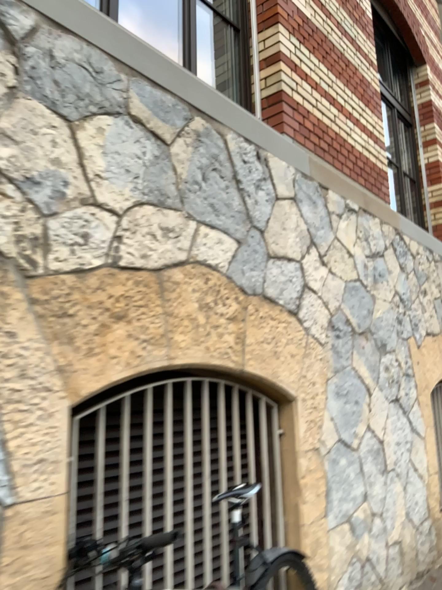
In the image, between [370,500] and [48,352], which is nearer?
[48,352]

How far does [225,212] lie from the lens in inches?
92.1

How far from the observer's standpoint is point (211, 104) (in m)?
2.41

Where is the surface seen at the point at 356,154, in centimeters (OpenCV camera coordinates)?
(110, -108, 397)

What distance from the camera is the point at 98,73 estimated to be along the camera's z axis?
1.86m

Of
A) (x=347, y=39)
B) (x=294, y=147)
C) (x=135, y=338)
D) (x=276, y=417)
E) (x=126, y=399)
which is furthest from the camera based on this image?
(x=347, y=39)

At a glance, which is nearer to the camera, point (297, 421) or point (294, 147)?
point (297, 421)

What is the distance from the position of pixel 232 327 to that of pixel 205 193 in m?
0.62

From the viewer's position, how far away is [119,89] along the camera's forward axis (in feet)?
6.32

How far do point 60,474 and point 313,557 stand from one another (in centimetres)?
158

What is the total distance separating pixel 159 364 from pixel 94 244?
0.51 metres

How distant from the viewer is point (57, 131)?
168cm

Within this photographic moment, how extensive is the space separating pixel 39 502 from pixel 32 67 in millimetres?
1377

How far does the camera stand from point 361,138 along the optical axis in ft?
13.4

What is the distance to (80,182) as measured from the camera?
5.65ft

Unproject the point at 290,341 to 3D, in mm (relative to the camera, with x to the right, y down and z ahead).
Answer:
(362, 271, 2551)

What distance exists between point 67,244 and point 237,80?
7.68 ft

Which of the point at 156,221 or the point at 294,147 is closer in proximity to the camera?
the point at 156,221

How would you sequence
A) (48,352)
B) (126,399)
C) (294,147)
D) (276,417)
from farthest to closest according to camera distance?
(294,147), (276,417), (126,399), (48,352)

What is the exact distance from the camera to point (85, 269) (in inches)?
66.6

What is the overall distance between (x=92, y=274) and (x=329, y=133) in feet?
8.26

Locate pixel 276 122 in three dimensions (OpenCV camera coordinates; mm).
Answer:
(369, -1091, 3238)

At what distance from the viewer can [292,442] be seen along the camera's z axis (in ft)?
8.13
